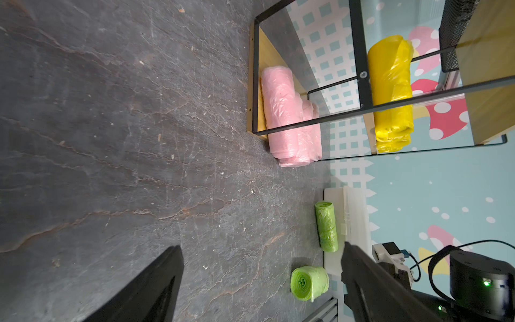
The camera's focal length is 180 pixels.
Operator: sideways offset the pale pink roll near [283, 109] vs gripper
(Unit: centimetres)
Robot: Right 3.9 centimeters
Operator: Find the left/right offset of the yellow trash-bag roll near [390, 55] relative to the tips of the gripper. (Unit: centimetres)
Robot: Right 18.5 centimeters
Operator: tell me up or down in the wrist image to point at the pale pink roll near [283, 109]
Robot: Up
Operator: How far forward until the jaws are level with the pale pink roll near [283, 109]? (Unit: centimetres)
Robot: 23.7 centimeters
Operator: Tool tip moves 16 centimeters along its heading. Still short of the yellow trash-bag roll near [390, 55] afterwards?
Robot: Yes
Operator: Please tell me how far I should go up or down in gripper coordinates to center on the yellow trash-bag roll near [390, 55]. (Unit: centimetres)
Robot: Up 9.3 centimeters
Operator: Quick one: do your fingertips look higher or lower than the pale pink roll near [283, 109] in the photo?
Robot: Lower
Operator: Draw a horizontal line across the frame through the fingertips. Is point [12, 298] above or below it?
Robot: Below
